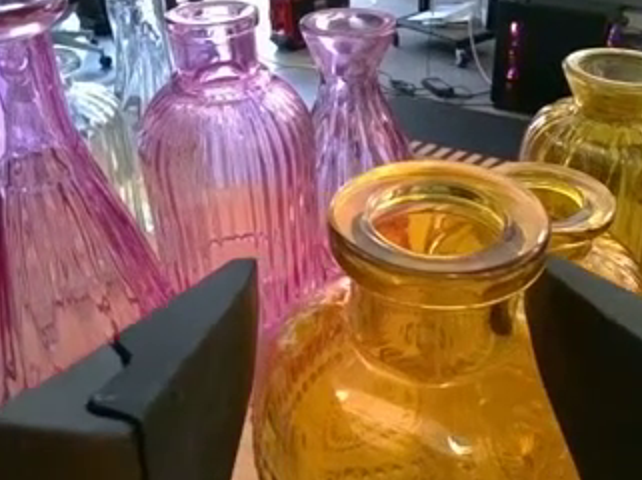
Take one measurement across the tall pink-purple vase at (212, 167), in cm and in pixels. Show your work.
Actual size ≈ 5.8 cm
Edge pixels: (145, 175), (312, 156)
Apparent size = √((312 − 145)² + (175 − 156)²) = 168 px
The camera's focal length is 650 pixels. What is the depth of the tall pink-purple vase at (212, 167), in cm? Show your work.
Distance from the camera = focal length × actual size ÷ apparent size = 650 × 5.8 ÷ 168 = 22.4 cm
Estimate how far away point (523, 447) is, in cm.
9.7
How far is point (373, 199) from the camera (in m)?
0.104
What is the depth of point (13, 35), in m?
0.151
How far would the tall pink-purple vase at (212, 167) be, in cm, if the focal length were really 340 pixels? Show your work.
Distance from the camera = focal length × actual size ÷ apparent size = 340 × 5.8 ÷ 168 = 11.7 cm
